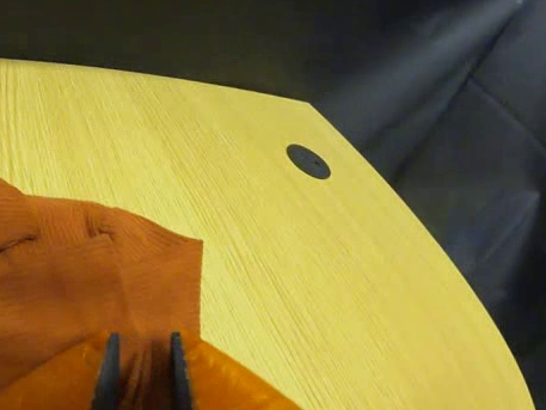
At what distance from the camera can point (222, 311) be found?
0.188 metres

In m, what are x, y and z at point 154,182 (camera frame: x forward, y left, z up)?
(0.234, 0.075, 0.016)

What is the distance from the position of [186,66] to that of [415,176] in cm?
55.3

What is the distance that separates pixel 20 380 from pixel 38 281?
0.198ft

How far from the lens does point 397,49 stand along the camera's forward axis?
1.601 feet

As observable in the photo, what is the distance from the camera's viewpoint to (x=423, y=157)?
0.731 meters

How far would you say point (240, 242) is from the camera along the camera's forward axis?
0.765ft

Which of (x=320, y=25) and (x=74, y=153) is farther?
(x=320, y=25)

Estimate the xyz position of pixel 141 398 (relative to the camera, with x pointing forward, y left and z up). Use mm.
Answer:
(118, 42, -82)

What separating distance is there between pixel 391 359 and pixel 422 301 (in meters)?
0.084

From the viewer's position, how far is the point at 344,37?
16.58 inches

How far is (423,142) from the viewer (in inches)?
28.61

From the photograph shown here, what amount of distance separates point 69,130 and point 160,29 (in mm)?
146

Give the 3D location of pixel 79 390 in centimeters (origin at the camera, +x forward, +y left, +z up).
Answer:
(8.9, 5.1, -6.3)

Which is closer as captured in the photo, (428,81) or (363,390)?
(363,390)

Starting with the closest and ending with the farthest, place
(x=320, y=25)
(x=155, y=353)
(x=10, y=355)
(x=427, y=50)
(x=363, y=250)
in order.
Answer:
1. (x=10, y=355)
2. (x=155, y=353)
3. (x=363, y=250)
4. (x=320, y=25)
5. (x=427, y=50)

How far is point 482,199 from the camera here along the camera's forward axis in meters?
0.667

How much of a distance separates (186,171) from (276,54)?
0.745 feet

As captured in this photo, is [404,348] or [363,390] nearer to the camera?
[363,390]

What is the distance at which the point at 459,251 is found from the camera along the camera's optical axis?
2.447ft

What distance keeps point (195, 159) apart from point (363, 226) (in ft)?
0.526

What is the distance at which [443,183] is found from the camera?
71.1cm

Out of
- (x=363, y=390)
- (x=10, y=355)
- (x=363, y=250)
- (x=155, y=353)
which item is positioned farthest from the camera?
(x=363, y=250)
